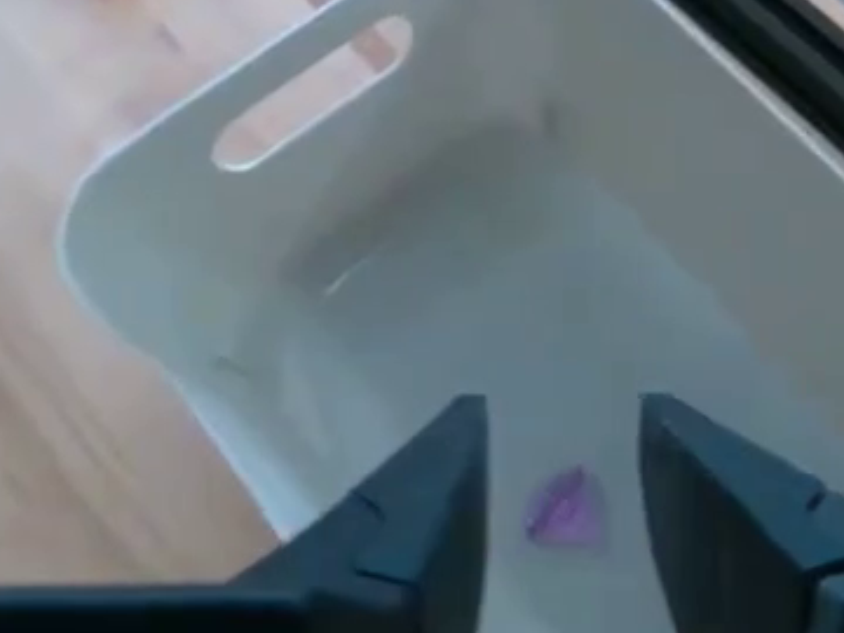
[request] In gripper-forward terms, how far away is the small purple trinket at (563, 521) from the tips?
[reply] Looks like 82mm.
